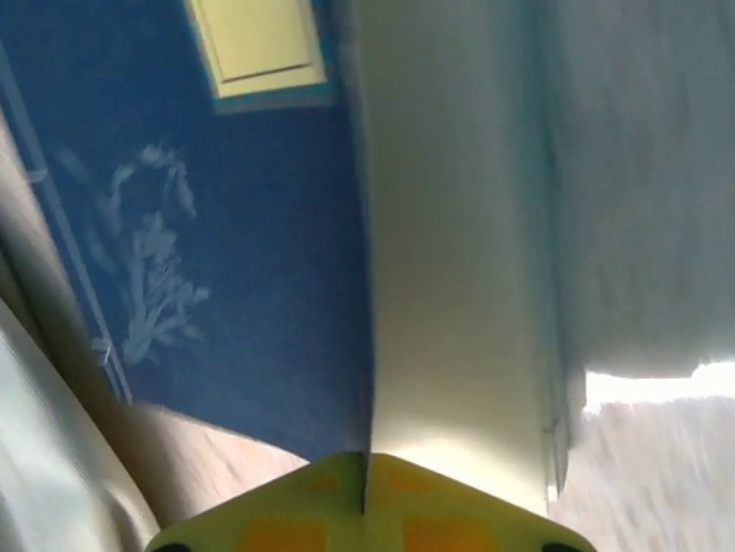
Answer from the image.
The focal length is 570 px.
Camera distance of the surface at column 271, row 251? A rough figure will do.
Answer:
12 centimeters
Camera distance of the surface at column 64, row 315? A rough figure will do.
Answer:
18 centimeters
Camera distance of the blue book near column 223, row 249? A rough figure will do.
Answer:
13 centimeters
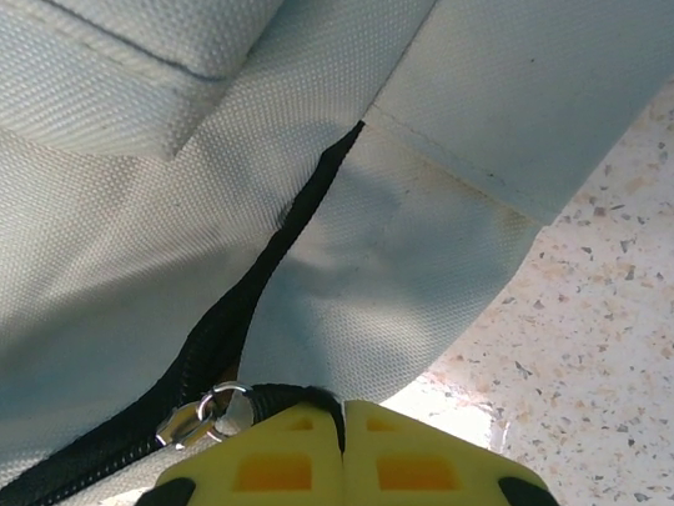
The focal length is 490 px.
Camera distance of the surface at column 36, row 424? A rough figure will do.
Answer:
10 centimeters
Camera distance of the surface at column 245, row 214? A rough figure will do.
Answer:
10 centimeters
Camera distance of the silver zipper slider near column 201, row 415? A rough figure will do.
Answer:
10 centimeters
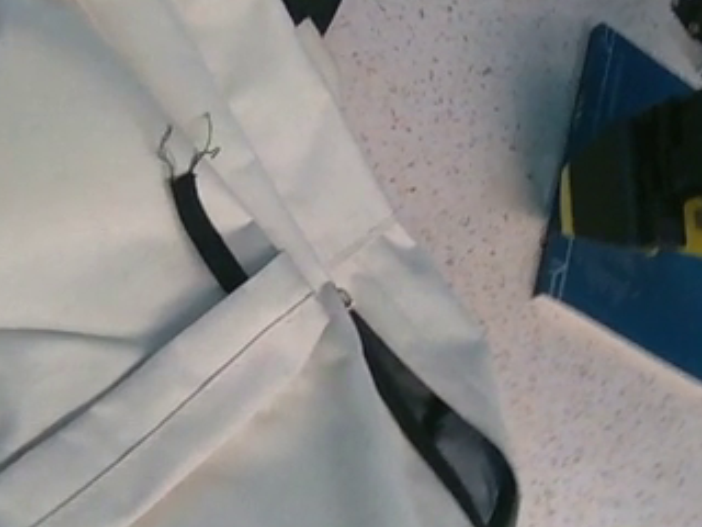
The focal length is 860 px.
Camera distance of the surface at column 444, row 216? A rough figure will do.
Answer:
42 centimeters
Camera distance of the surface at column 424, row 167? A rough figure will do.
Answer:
42 centimeters
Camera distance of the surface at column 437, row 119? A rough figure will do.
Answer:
44 centimeters
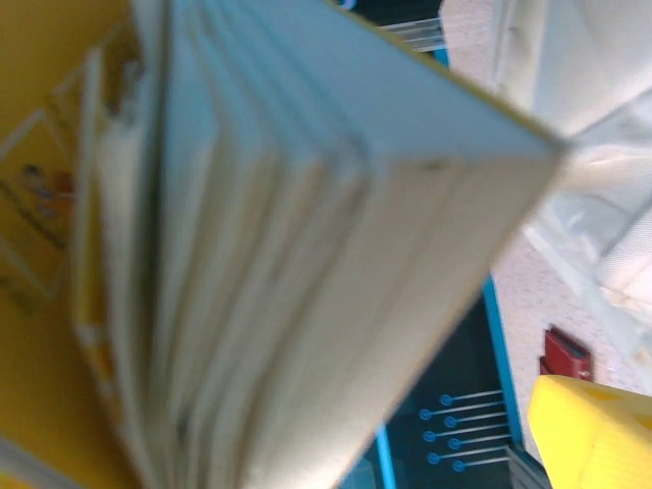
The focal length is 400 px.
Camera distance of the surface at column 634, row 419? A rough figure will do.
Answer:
7 centimeters
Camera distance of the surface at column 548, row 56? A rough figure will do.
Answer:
27 centimeters
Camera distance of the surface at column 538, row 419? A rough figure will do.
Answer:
9 centimeters
